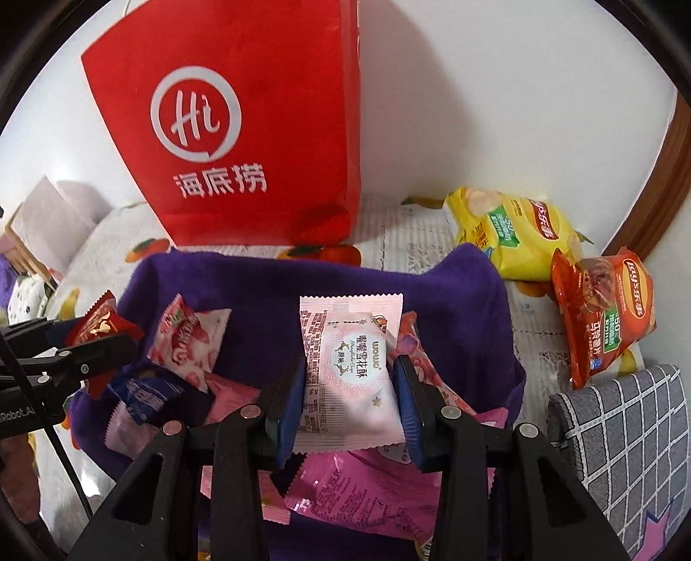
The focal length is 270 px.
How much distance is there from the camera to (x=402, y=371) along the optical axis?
0.101m

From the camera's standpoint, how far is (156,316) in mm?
209

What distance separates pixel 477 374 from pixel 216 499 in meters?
0.176

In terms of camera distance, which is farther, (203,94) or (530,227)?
(530,227)

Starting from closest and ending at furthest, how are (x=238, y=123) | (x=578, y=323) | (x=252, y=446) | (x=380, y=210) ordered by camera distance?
(x=252, y=446) → (x=238, y=123) → (x=578, y=323) → (x=380, y=210)

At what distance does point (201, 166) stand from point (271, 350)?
164mm

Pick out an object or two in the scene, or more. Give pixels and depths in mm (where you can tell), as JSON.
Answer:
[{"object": "red bag", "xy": [242, 130], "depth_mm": 152}, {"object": "pale pink packet", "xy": [350, 376], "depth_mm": 104}, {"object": "grey checked cloth", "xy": [626, 423]}]

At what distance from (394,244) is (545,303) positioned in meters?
0.175

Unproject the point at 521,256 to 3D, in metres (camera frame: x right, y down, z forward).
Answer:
(0.156, -0.034, 0.207)

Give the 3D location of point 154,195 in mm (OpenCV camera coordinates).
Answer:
(-204, -102, 206)

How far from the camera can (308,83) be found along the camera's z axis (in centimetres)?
12.5

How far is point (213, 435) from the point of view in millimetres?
68

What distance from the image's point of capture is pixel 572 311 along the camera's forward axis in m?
0.178

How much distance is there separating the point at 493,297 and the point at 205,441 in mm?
193

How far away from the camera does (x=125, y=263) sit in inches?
10.44

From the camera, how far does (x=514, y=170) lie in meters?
0.263

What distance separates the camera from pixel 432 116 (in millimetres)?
232

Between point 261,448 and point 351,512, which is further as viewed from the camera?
point 351,512
